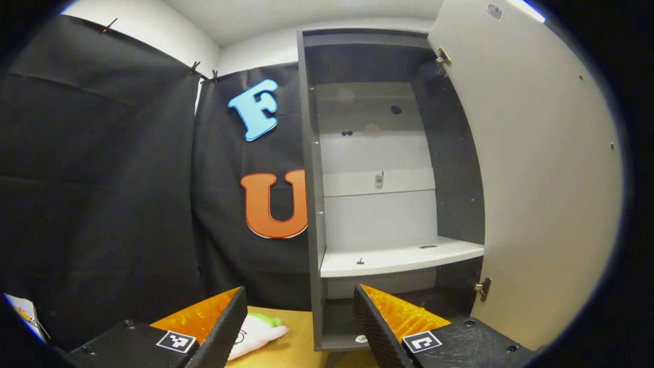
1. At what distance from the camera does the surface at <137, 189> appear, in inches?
About 22.5 inches.
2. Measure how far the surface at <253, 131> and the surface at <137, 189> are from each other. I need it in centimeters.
I get 53.8 centimeters.
